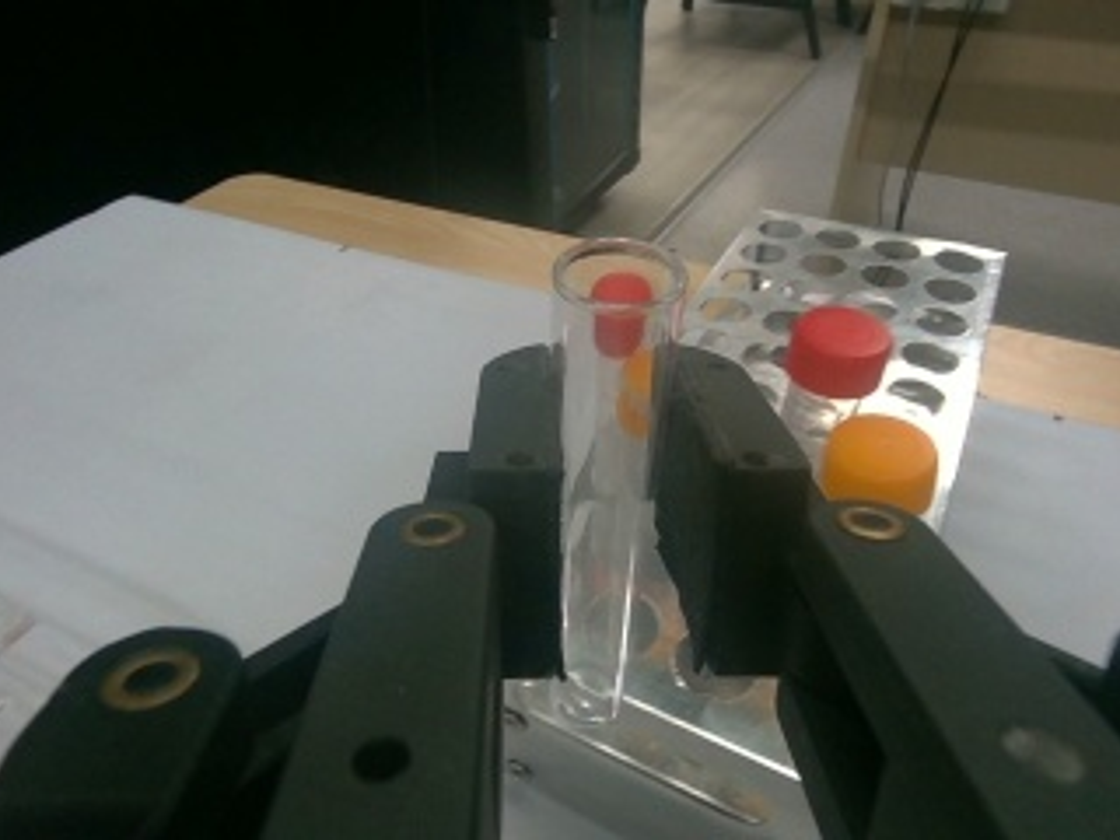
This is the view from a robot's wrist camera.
Side to side, the width of the red cap at [838, 355] is about 0.024 meters.
The red cap at [838, 355] is at a depth of 0.200 meters.
